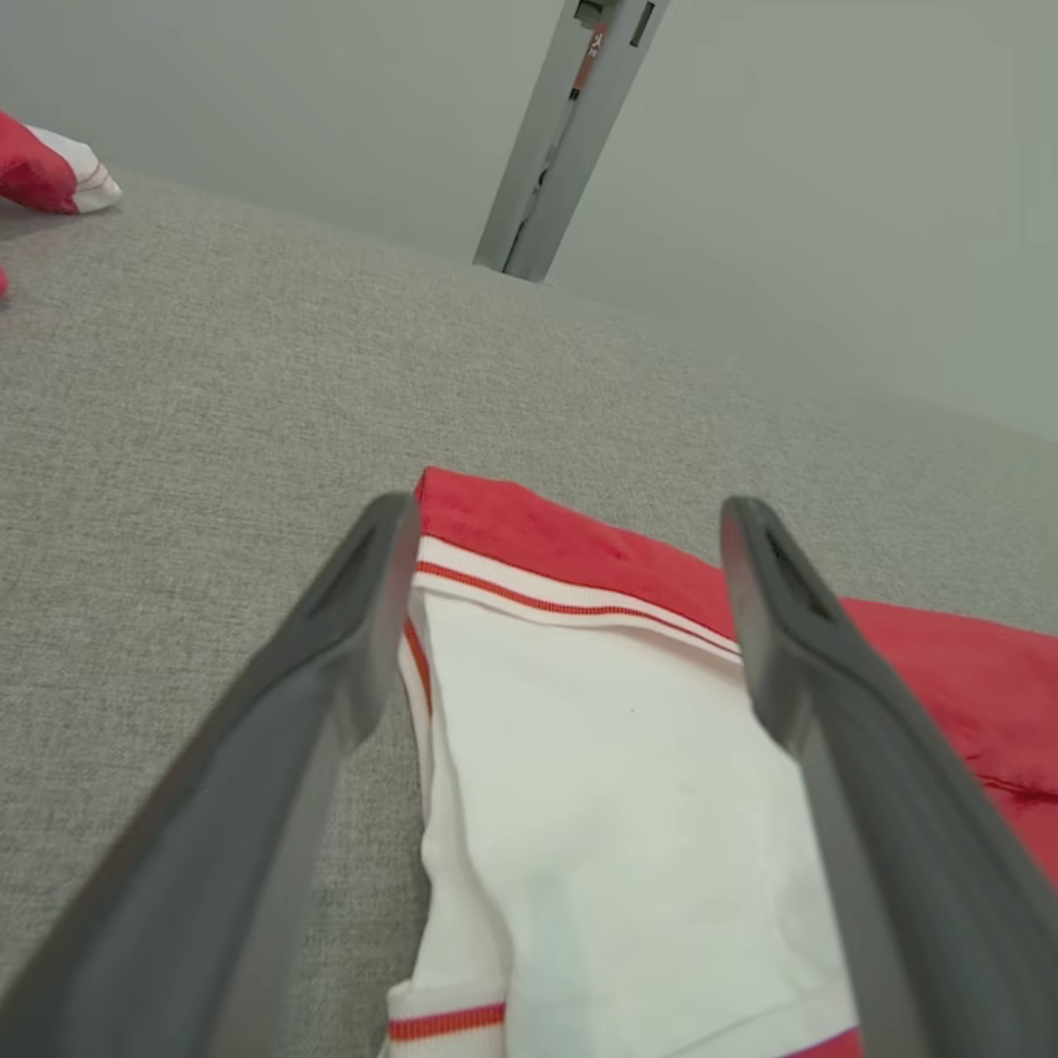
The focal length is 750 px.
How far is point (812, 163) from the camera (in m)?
0.73
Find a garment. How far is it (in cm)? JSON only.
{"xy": [631, 918], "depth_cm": 16.8}
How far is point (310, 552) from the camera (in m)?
0.22
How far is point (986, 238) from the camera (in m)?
0.83
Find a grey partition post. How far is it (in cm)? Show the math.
Location: (563, 126)
Edge pixels: (535, 84), (614, 117)
Size in the image = sqrt((614 - 535)^2 + (117 - 84)^2) = 86 px
Physical size: about 7.4 cm
Distance = focal length * physical size / size in the image = 750 * 7.4 / 86 = 64.5 cm
